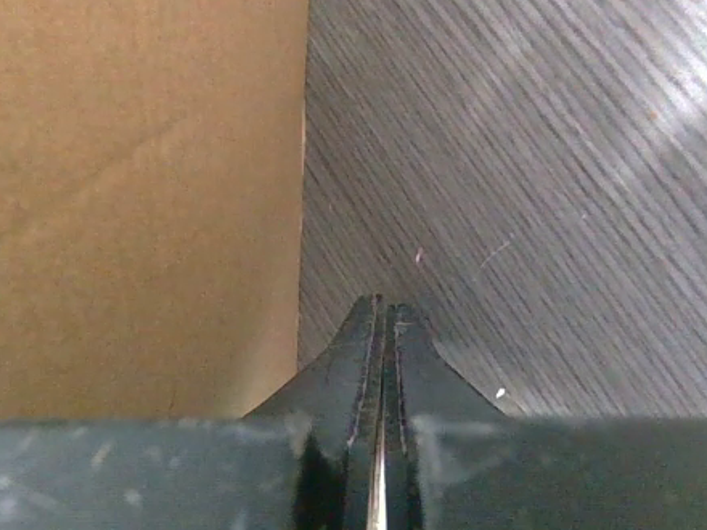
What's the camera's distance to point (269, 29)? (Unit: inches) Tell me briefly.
About 5.1 inches from the camera.
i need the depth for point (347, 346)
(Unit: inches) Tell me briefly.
4.3 inches or so.
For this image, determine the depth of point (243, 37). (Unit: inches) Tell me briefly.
Looks like 4.8 inches.
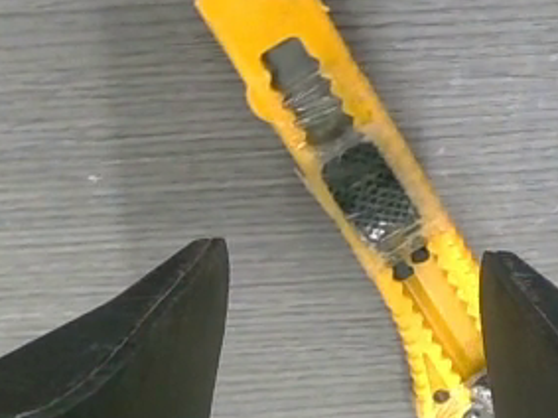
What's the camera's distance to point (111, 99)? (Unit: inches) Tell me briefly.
About 6.9 inches from the camera.
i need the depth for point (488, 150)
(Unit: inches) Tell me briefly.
6.9 inches or so.
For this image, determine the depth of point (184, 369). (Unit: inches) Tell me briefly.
Looks like 4.8 inches.
